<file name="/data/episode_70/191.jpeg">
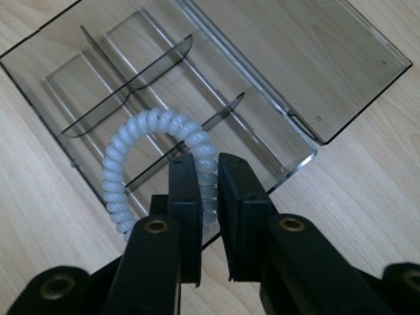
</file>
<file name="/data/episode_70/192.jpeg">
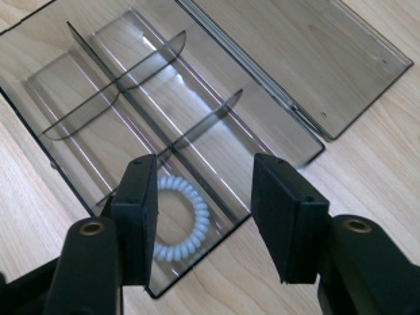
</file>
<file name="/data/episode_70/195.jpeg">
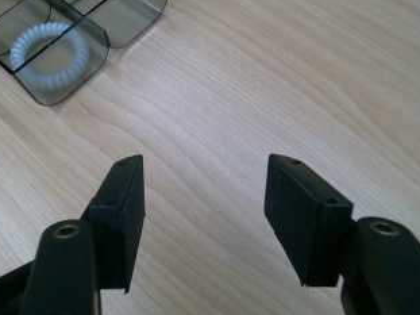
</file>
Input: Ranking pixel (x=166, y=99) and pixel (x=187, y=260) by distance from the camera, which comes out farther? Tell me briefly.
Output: Pixel (x=166, y=99) is further.
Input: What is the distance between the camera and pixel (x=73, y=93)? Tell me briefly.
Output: Pixel (x=73, y=93) sits about 19.1 cm away.
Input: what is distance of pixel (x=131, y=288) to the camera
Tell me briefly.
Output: Its depth is about 15.4 cm.
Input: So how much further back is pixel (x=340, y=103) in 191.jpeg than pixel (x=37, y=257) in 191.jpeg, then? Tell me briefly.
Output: The gap is 3.5 cm.
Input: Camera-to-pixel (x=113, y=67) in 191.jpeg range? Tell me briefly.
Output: Pixel (x=113, y=67) in 191.jpeg sits about 23.3 cm away.
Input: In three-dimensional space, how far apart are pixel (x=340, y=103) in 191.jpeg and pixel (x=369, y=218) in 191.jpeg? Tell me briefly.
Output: The distance is about 8.9 cm.
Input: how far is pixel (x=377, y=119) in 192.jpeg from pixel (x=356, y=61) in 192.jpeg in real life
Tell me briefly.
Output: Straight line: 4.9 cm.
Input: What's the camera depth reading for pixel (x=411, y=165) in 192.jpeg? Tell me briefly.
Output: 22.2 cm.
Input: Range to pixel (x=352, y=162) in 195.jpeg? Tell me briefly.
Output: 19.3 cm.
